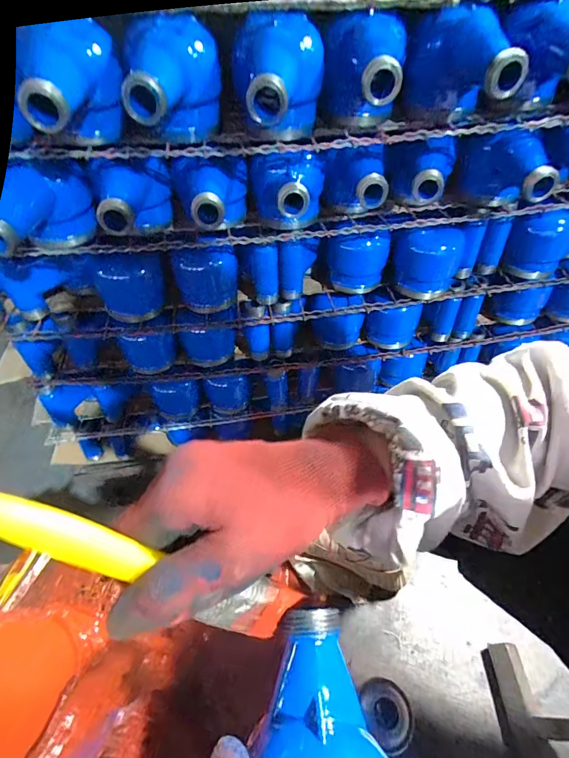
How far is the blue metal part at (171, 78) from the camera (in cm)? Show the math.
Edge pixels: (171, 14), (171, 144)
True span ≈ 10.7 cm
Span in pixels = 144 - 14 = 130 px
Focal length ≈ 370 px
Distance from the camera = focal length * true span / span in pixels = 370 * 10.7 / 130 = 30.5 cm
